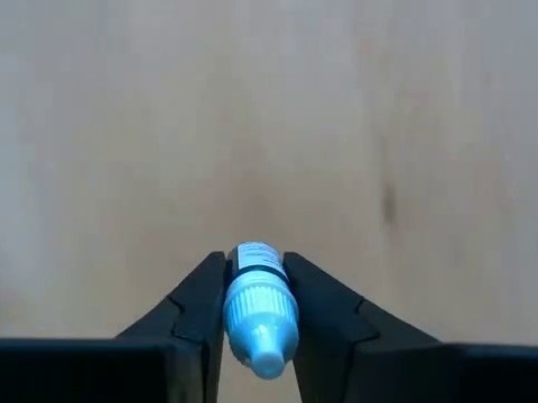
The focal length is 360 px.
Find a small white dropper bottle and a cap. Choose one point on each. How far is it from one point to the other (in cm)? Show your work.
Small white dropper bottle: pixel (256, 263), depth ≈ 8.9 cm
Cap: pixel (237, 293), depth ≈ 7.9 cm
Offset across the image ≈ 0.7 cm
Depth offset = 8.9 - 7.9 = 1.0 cm
Distance = √(offset across the image² + depth offset²) = √(0.7² + 1.0²) = 1.2 cm
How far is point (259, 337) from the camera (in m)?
0.069
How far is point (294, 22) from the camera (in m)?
0.153
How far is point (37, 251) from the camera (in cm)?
18.7
